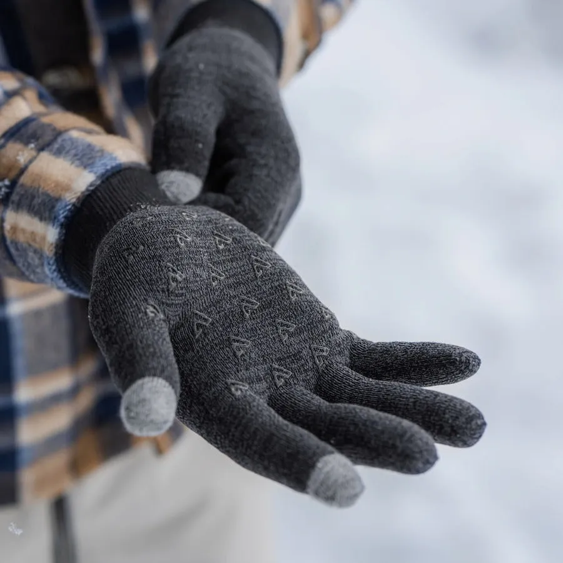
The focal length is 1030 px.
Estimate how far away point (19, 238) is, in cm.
51.7
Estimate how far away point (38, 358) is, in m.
0.66
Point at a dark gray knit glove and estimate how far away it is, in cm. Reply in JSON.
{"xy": [264, 360], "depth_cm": 44.6}
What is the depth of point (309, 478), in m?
0.39
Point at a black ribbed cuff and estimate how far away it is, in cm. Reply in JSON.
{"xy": [104, 219], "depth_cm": 49.2}
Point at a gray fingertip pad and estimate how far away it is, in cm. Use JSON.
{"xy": [148, 406], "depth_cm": 39.3}
